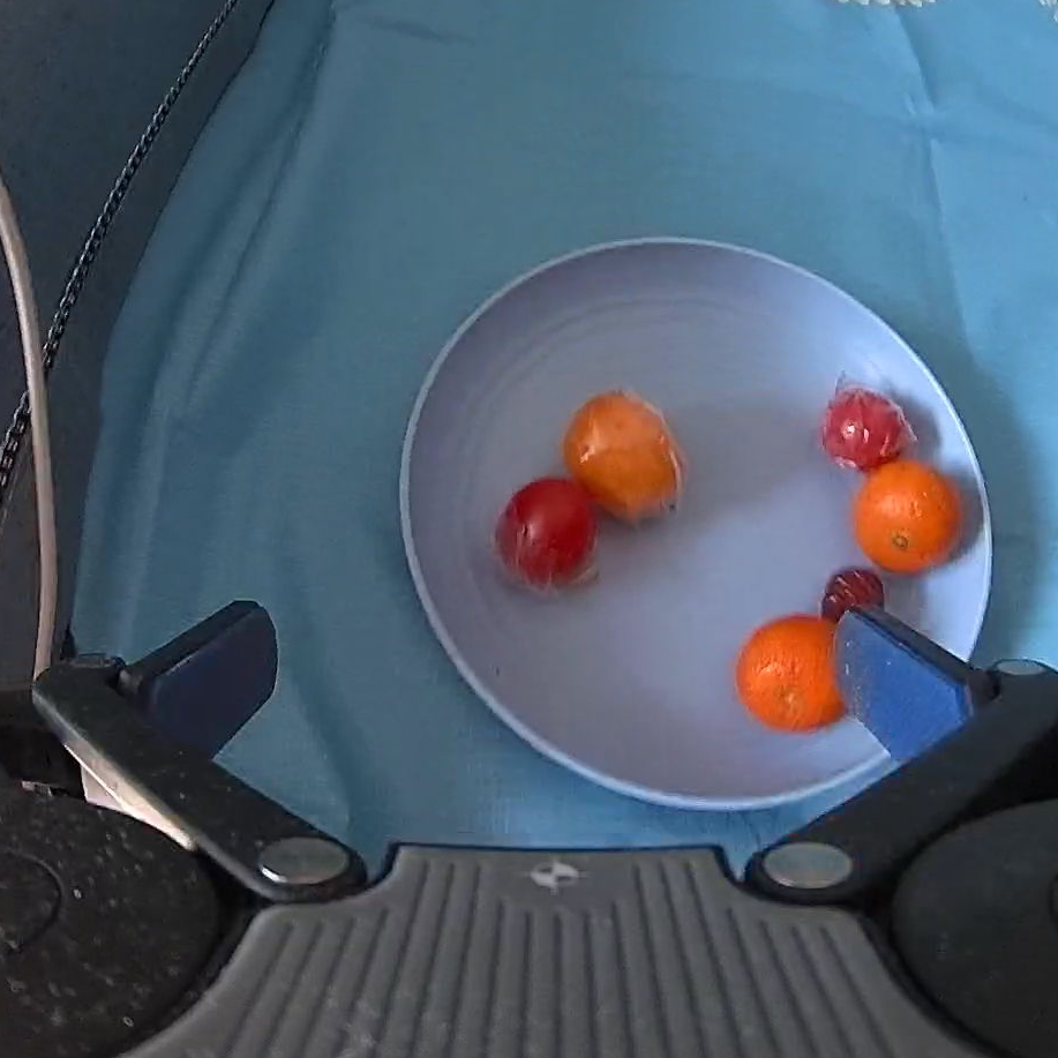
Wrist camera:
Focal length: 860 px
A curtain drawn sideways across the camera's view hides the red fruit at pixel (543, 531) sooner than the small orange fruit at pixel (909, 516). Was it drawn from the left or right?
left
Which side of the small orange fruit at pixel (909, 516), right or left, should a spoon go if it must sit between the small orange fruit at pixel (909, 516) and the red fruit at pixel (543, 531) in the picture?
left
